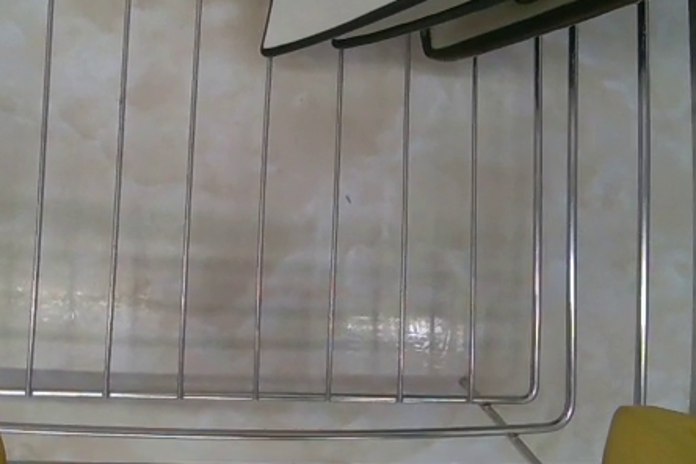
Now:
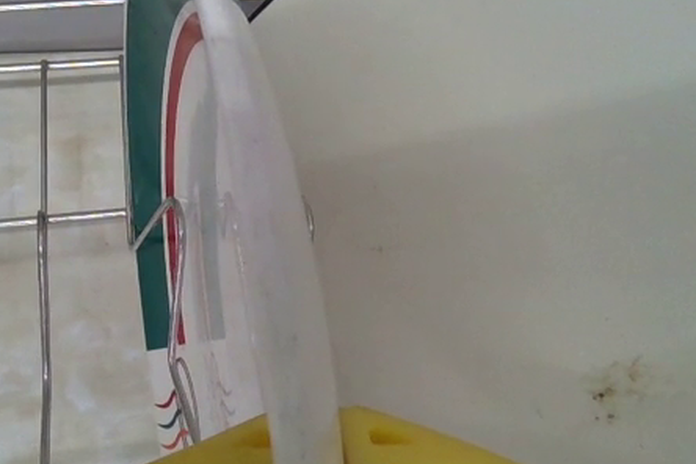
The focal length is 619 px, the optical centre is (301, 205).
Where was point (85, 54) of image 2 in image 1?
out of view
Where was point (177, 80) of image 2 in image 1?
out of view
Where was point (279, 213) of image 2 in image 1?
out of view
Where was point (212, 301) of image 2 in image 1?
out of view
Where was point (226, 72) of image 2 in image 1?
out of view
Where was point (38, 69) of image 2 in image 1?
out of view
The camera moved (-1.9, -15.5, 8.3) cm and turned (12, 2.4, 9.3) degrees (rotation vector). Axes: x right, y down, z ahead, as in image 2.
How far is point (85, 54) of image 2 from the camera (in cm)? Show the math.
In image 1: out of view, so can't triangulate
Estimated depth ≈ 26.0 cm
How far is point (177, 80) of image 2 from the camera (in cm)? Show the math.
In image 1: out of view, so can't triangulate
Estimated depth ≈ 15.2 cm
